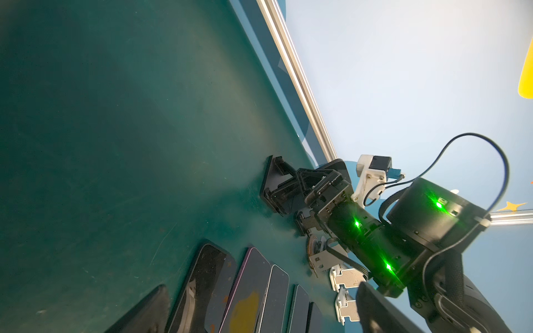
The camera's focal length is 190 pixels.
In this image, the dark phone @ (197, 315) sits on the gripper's left.
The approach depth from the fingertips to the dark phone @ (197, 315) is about 0.07 m.
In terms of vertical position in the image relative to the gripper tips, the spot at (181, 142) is further up.
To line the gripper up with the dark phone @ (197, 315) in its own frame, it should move 0.08 m left and 0.15 m down.
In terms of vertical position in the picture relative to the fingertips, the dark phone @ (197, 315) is further down.
